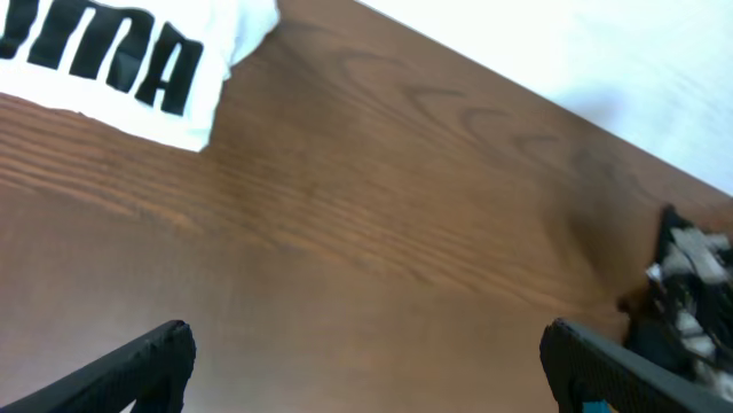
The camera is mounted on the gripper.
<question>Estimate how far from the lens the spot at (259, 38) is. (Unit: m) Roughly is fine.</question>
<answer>0.43 m</answer>
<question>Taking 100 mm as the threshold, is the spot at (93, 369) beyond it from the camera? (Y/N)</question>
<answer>N</answer>
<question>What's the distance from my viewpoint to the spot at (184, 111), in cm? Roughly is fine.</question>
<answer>38 cm</answer>
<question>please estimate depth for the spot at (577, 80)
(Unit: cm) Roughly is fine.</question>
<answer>57 cm</answer>
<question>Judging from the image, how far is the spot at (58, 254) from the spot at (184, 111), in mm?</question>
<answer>170 mm</answer>
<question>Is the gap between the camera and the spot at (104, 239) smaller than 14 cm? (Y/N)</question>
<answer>N</answer>
